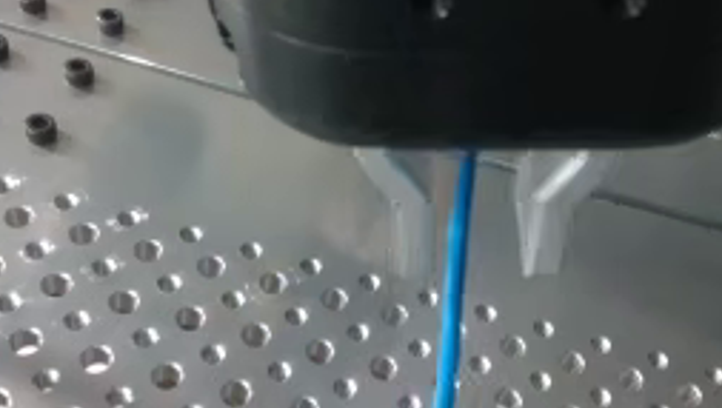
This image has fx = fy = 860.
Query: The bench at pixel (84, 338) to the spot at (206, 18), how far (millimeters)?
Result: Just about 152 mm.
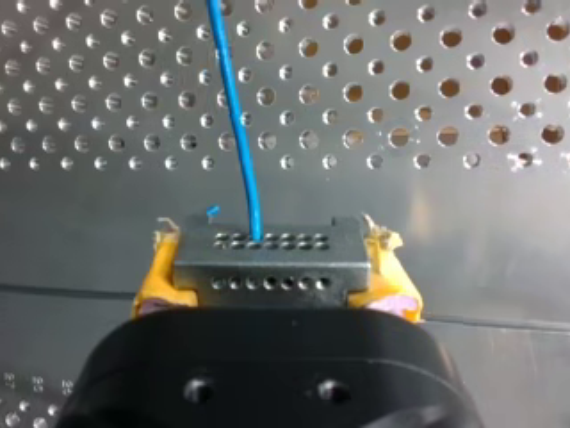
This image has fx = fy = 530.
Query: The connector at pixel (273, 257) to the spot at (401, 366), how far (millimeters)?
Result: Just about 51 mm.
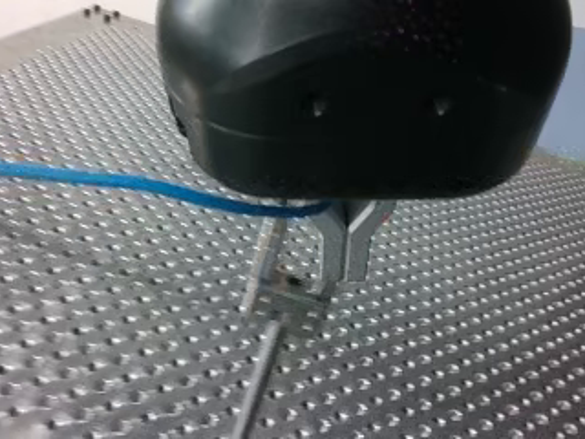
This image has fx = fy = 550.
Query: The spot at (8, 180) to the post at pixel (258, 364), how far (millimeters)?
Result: Just about 297 mm.
